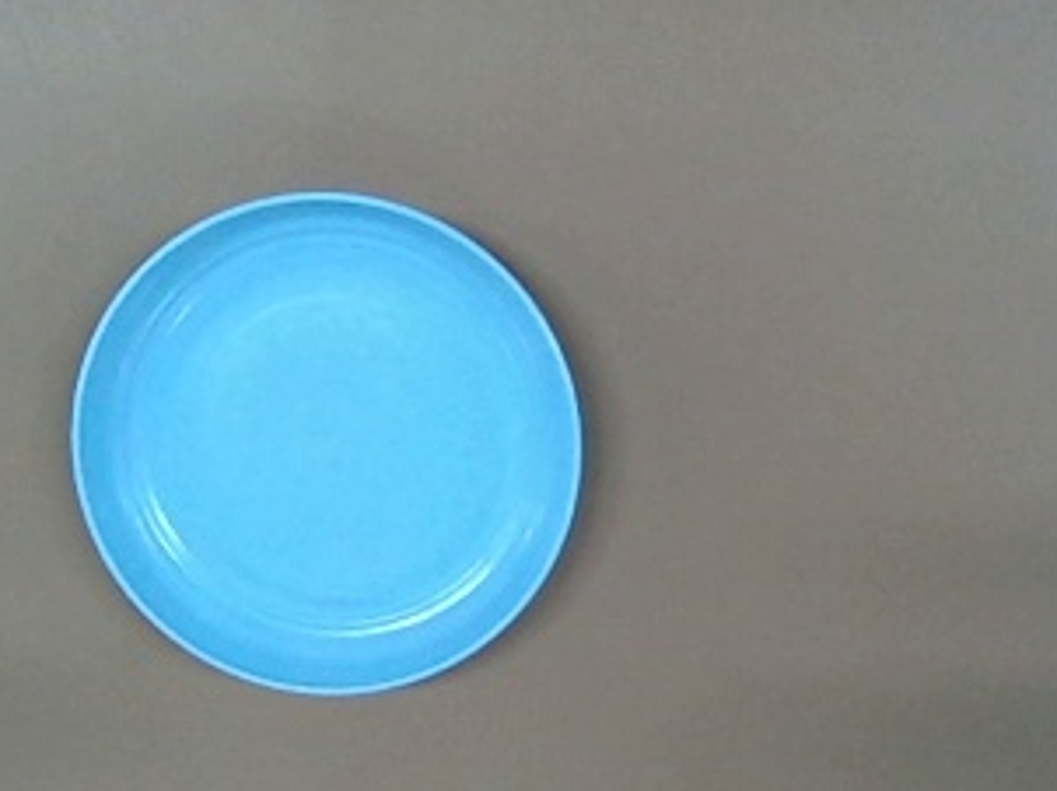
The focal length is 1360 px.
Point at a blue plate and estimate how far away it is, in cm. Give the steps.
Location: (327, 407)
Opposite edges: (75, 444), (579, 444)
Size in pixels = 579 - 75 = 504 px
Physical size ~ 20.0 cm
Distance from the camera = focal length * physical size / size in pixels = 1360 * 20.0 / 504 = 54.0 cm
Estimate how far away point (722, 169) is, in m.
0.53
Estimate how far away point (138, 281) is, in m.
0.52
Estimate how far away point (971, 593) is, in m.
0.56
